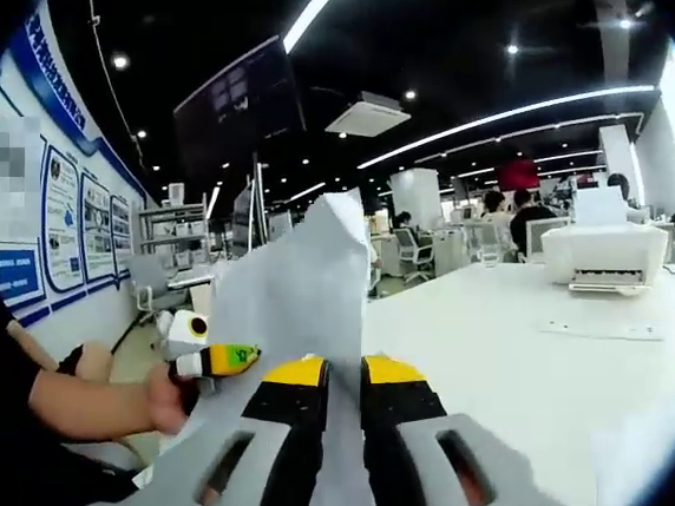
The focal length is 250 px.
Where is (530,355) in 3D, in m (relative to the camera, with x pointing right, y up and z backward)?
(0.282, -0.155, -0.261)

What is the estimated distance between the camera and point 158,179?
433.7 centimetres

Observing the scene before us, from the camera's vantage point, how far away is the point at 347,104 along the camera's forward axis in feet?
9.20

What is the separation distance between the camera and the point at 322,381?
0.09 m

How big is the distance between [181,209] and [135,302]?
201.4cm

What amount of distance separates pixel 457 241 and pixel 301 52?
3.06 metres

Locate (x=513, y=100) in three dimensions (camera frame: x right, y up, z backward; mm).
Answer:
(2705, 2322, -2552)

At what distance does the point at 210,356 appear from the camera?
18.9cm

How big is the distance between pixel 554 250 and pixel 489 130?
472.3 centimetres

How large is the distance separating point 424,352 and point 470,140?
537.3 cm

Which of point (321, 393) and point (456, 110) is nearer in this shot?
point (321, 393)

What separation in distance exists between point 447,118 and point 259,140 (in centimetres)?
396.8

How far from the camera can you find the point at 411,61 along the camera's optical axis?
7.057 ft

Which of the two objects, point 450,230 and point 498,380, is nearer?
point 498,380

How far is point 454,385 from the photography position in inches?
10.25

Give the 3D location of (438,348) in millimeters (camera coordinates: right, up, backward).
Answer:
(166, -160, -367)

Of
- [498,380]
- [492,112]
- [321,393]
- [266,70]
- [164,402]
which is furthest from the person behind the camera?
[492,112]

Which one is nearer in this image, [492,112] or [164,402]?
[164,402]

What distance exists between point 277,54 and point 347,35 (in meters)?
1.99

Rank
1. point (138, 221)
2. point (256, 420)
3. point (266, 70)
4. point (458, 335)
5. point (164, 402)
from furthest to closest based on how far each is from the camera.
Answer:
point (138, 221) > point (266, 70) > point (458, 335) > point (164, 402) > point (256, 420)

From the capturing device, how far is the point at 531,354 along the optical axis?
262 mm

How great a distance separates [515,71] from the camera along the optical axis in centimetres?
189.4

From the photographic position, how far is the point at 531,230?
1.54m
